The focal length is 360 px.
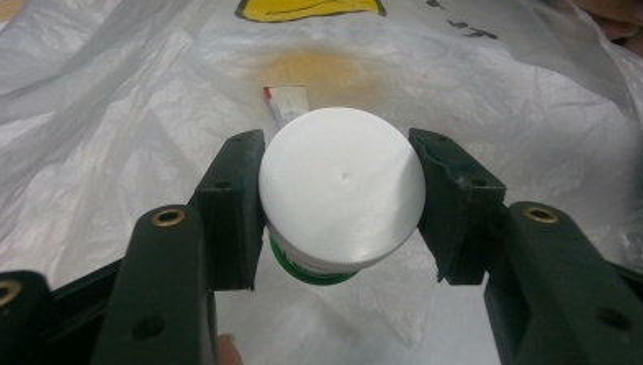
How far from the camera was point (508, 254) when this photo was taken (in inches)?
2.40

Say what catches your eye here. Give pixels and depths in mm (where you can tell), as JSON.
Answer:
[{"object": "small white tube", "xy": [287, 103], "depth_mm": 259}, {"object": "clear plastic bag", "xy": [94, 108]}, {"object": "green band", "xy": [310, 275]}]

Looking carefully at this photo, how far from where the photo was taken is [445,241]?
0.073 m

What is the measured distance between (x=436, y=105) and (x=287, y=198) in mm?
247

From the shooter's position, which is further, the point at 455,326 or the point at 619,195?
the point at 619,195

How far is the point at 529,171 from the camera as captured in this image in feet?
0.792

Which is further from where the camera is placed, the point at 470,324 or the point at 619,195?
the point at 619,195

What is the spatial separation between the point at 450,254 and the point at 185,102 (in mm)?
231

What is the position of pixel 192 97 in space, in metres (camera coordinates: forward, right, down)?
(0.257, -0.094, -0.062)

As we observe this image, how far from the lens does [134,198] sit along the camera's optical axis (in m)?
0.200

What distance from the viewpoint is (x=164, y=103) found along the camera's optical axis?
249 mm

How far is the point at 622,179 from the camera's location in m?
0.218

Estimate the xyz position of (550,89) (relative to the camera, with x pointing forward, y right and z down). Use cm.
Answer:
(28.4, 18.3, -7.5)

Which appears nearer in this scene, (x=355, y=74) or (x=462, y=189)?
(x=462, y=189)

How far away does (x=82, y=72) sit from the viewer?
0.431ft

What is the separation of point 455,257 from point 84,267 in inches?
7.04

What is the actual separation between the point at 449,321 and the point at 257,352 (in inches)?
3.71

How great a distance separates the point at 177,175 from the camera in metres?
0.213
